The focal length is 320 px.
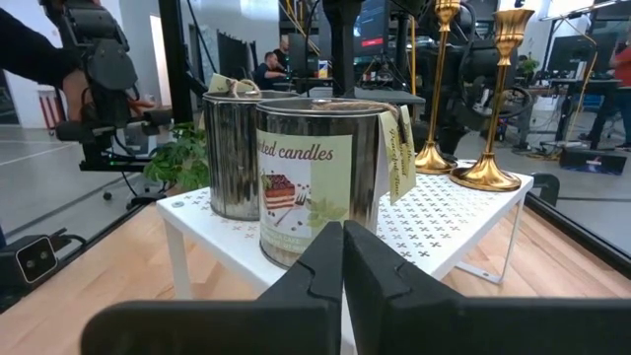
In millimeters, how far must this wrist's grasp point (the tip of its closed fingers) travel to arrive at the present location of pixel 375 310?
42

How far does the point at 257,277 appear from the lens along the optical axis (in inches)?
6.98

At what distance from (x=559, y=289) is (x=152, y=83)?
5.355 meters

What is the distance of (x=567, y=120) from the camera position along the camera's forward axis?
365.9cm

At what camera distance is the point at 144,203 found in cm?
62.7

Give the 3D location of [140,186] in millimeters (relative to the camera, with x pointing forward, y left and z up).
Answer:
(720, 389, -18)

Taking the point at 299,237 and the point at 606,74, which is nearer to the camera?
the point at 299,237

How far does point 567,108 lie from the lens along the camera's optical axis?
3.607 meters

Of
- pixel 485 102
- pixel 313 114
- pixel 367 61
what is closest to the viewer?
pixel 313 114

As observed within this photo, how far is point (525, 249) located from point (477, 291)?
0.144 m

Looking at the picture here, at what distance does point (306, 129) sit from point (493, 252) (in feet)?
1.382

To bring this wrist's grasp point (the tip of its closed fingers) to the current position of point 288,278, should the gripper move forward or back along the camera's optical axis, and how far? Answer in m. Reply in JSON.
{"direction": "back", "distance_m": 0.043}

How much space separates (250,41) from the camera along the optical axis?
5369 mm

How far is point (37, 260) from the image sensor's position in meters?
0.376

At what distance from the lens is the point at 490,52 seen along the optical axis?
0.480 m

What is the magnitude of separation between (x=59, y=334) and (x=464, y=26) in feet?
2.165

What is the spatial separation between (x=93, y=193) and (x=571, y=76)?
16.631ft

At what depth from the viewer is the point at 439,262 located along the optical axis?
19.0 centimetres

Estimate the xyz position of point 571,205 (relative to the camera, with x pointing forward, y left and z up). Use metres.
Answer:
(2.746, -2.245, -0.233)

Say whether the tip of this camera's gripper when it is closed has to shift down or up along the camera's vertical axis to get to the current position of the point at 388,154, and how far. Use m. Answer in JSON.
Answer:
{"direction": "up", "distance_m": 0.031}

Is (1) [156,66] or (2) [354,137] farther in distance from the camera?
(1) [156,66]

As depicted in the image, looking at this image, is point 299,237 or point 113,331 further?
point 299,237

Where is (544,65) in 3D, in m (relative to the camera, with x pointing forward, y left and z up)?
(3.691, -2.707, 1.320)

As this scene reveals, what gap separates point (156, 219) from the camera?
0.553 m

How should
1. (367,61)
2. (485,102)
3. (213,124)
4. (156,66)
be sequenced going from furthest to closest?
(156,66)
(367,61)
(485,102)
(213,124)

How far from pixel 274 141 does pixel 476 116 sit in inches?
18.19

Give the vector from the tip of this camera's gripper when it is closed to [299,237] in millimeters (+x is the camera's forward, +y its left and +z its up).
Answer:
(63, 18, -13)
